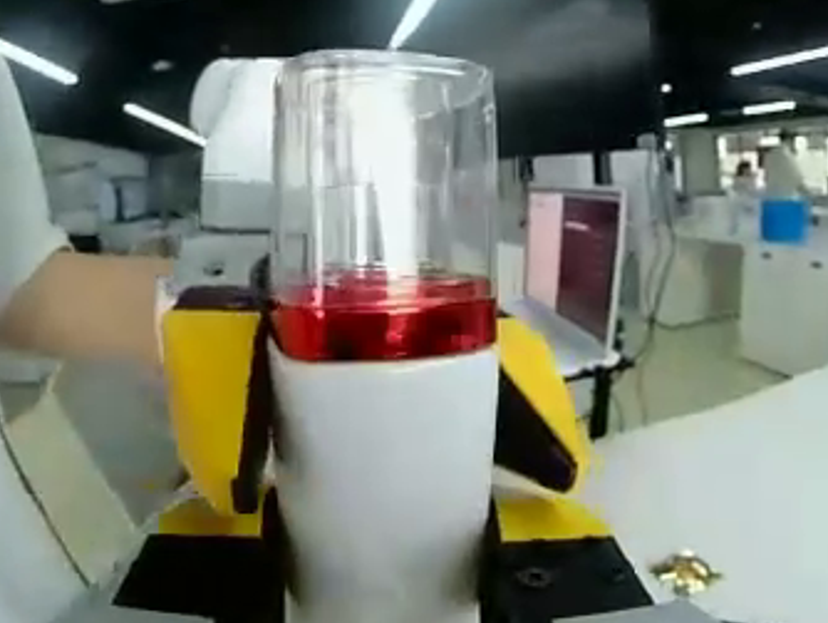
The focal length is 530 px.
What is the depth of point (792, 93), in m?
3.98
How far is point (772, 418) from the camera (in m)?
0.68
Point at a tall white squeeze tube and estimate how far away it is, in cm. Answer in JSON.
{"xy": [383, 254], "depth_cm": 7.6}
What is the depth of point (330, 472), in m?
0.08
